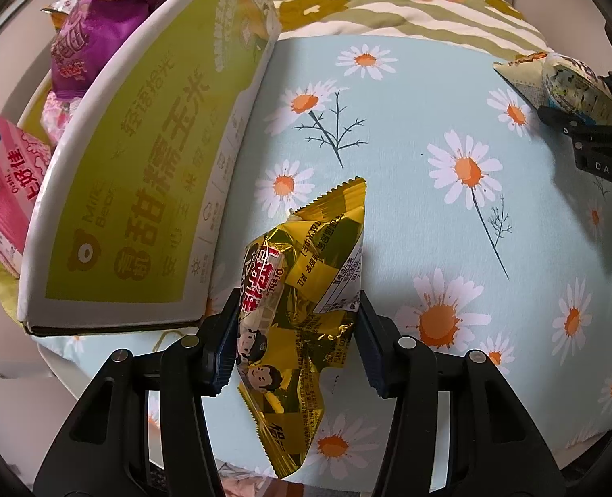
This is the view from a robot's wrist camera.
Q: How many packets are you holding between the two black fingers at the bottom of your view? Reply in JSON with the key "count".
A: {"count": 1}
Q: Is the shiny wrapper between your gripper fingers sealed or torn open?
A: Sealed
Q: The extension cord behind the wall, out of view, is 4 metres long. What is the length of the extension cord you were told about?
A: 4 metres
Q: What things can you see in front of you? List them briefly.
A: Gold snack packet, carton with pink and purple packets, daisy-print surface, striped fabric, part of another gripper
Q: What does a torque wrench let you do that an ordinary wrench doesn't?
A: It lets you tighten a bolt to a chosen torque.
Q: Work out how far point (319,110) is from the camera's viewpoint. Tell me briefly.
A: Along the camera's viewing axis, point (319,110) is 16.9cm out.
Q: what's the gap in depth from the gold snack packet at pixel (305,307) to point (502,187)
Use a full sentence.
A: Seen from the camera, point (502,187) lies further off than the gold snack packet at pixel (305,307) by about 3.8cm.
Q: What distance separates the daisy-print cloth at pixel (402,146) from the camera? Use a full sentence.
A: Seen from the camera, the daisy-print cloth at pixel (402,146) lies at a depth of 15.0cm.
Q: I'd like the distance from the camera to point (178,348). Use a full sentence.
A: As far as I can tell, point (178,348) is 7.3cm from the camera.
